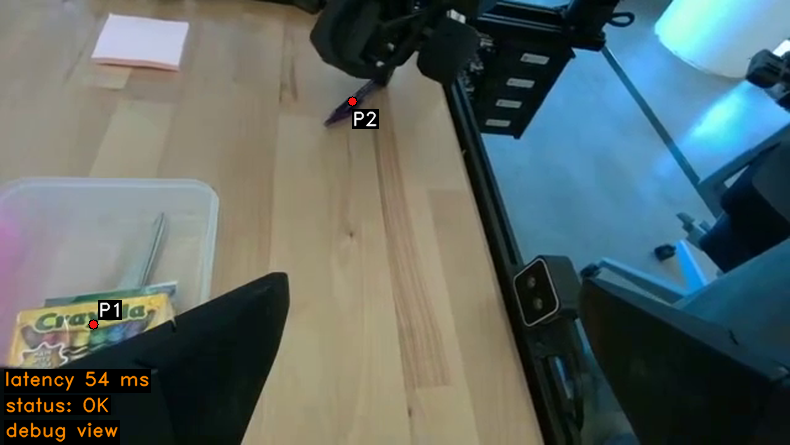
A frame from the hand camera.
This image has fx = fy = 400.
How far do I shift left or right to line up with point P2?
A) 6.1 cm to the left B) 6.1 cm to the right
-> A
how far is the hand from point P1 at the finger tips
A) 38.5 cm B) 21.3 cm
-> B
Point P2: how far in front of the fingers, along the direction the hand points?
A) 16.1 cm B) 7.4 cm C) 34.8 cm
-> C
